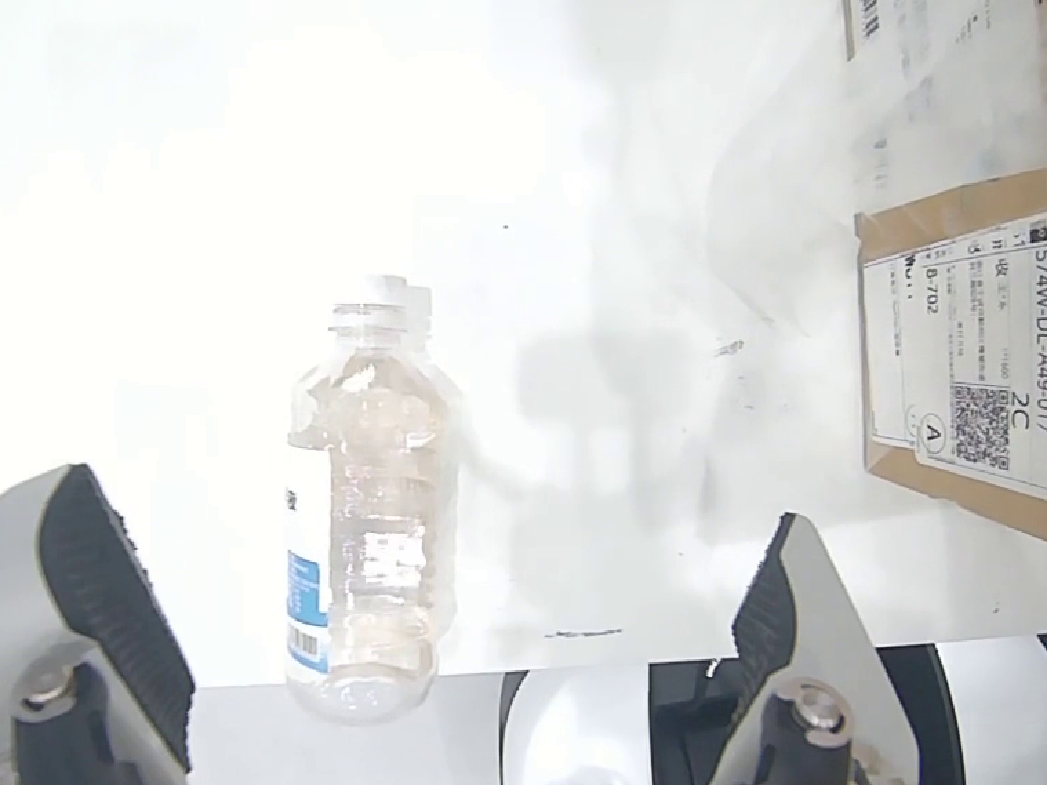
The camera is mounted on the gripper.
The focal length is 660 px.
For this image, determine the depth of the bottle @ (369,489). 26.7 cm
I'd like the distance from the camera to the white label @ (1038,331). 18.6 cm
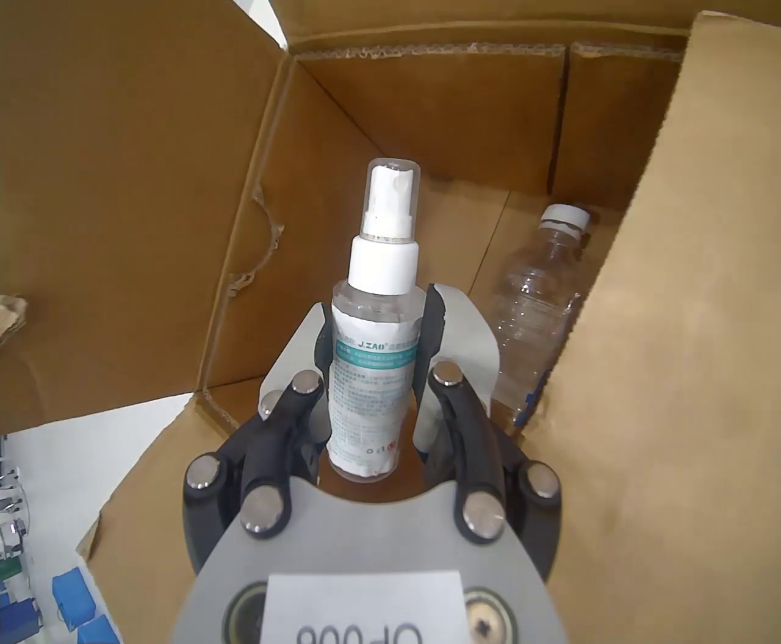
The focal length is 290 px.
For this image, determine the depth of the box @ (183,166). 14.9 cm
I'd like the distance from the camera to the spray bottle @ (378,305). 11.2 cm
